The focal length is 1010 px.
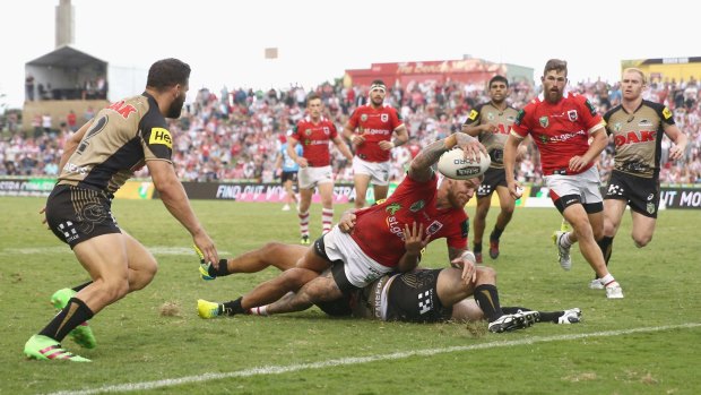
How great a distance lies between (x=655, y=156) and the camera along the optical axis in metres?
12.0

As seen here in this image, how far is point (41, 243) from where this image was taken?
18.2 metres

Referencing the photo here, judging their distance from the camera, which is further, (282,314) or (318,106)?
(318,106)

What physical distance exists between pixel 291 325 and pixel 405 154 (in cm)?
3245

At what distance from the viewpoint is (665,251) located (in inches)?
650

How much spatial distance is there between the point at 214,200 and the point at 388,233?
33.0 m

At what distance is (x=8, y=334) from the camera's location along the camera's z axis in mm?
8031

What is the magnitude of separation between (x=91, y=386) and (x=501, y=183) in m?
10.4

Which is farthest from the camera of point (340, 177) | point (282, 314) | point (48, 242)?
point (340, 177)

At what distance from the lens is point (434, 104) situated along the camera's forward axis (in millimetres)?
45594

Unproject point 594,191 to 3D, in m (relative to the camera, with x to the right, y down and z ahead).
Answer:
(2.74, -0.06, 11.37)

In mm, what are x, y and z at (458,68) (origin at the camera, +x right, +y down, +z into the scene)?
(6745, -8052, 63031)

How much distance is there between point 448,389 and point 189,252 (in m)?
11.0

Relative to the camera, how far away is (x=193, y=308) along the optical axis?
31.8ft

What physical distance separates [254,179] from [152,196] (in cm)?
448

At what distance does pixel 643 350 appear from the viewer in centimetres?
715

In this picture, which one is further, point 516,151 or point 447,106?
point 447,106

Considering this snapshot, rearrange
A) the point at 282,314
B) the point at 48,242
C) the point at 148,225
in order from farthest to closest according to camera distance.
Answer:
the point at 148,225
the point at 48,242
the point at 282,314

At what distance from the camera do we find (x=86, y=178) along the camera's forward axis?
23.6ft

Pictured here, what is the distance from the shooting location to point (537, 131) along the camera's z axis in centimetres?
1152

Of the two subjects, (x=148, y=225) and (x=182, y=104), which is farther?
(x=148, y=225)

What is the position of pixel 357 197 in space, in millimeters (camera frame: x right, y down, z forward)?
(135, 0, 18469)

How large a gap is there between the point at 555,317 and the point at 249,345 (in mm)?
2705
